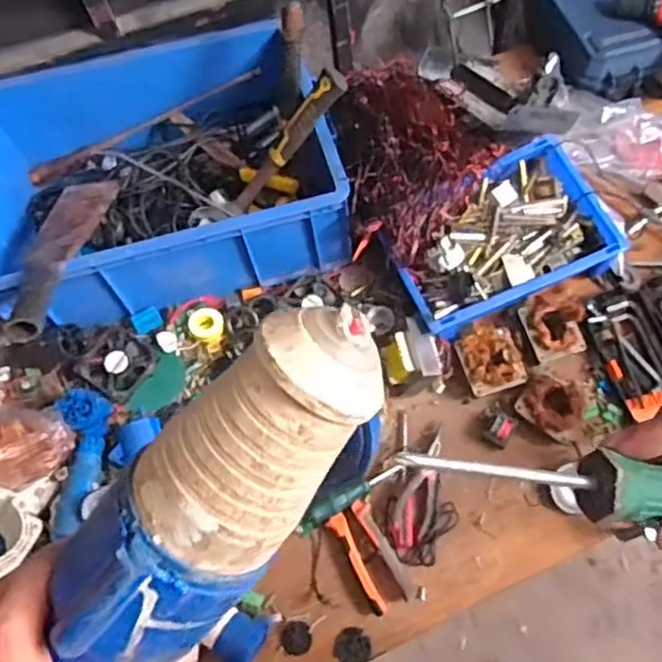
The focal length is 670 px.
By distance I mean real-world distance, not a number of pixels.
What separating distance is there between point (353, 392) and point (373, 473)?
0.707 metres

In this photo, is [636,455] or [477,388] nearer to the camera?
[636,455]

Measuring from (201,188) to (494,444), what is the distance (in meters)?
0.593

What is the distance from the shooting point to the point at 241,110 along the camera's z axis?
108.5 cm

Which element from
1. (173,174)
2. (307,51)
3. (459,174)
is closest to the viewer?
(459,174)

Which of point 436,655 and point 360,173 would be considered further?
point 436,655

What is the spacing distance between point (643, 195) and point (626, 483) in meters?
0.937

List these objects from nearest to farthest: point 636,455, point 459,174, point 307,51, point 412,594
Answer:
point 636,455 → point 412,594 → point 459,174 → point 307,51

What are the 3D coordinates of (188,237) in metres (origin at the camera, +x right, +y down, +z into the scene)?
(-0.184, -0.122, 0.887)

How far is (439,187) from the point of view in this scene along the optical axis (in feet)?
3.130

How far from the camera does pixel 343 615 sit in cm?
83.6

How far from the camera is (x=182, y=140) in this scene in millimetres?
1084

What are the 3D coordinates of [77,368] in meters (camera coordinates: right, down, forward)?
(-0.336, 0.049, 0.935)

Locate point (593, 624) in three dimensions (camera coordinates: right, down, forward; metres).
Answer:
(0.577, 0.644, 1.456)

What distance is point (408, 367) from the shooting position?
0.899 meters

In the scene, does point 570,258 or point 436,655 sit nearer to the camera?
point 570,258

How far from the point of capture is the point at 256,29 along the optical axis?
3.674 feet

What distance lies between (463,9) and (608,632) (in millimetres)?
1488

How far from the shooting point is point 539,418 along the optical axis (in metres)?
0.880

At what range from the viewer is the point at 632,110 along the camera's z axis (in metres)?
1.073

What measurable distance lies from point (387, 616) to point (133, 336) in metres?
0.504

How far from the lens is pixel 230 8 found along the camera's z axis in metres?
1.092

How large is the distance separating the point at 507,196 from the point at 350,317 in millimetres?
803
